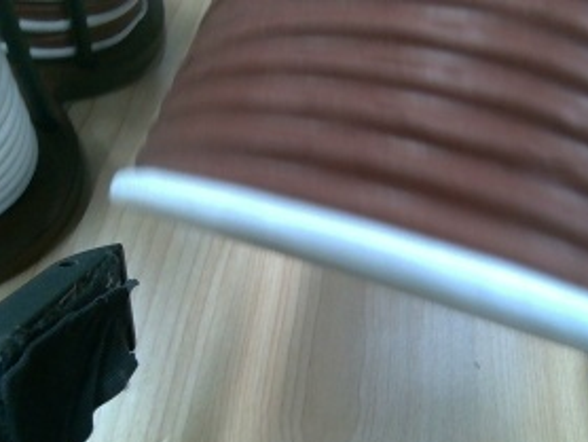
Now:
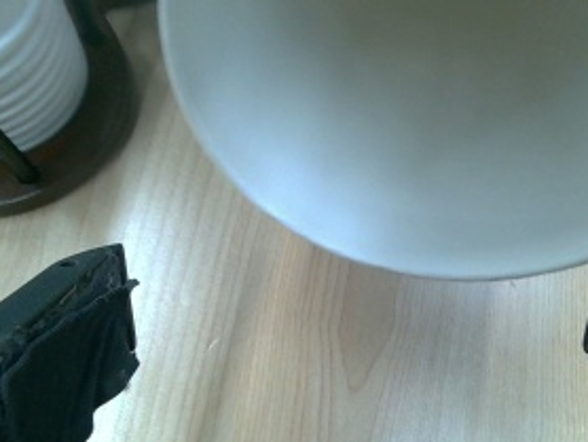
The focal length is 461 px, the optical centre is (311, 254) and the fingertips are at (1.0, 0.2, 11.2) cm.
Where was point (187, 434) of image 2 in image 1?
out of view
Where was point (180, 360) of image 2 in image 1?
out of view
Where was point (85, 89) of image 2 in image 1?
[32, 175]
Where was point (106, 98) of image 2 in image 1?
[55, 182]
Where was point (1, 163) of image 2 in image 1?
out of view
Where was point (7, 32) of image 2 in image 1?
out of view
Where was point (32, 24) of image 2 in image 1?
out of view
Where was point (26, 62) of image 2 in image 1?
out of view
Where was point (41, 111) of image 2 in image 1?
out of view
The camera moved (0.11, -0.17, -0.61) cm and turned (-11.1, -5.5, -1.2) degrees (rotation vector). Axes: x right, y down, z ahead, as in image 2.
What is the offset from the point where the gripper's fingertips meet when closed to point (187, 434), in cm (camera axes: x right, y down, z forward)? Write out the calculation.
In image 1: out of view, so can't triangulate
Depth by eye ≈ 16.5 cm
Right of the camera = (x - centre x) × depth / focal length = (187 - 311) × 16.5 / 461 = -4.4 cm
Down from the camera = (y - centre y) × depth / focal length = (434 - 254) × 16.5 / 461 = 6.4 cm
Offset = (right, down, depth) - fingertips = (-4.4, 6.4, 16.5) - (1.0, 0.2, 11.2) = (-5.4, 6.2, 5.3) cm
Between the fingers? no
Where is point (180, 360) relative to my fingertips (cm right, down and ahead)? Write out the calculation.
In image 1: out of view, so can't triangulate
Depth by eye ≈ 17.1 cm
Right of the camera = (x - centre x) × depth / focal length = (180 - 311) × 17.1 / 461 = -4.9 cm
Down from the camera = (y - centre y) × depth / focal length = (360 - 254) × 17.1 / 461 = 3.9 cm
Offset = (right, down, depth) - fingertips = (-4.9, 3.9, 17.1) - (1.0, 0.2, 11.2) = (-5.9, 3.7, 5.9) cm
Between the fingers? no
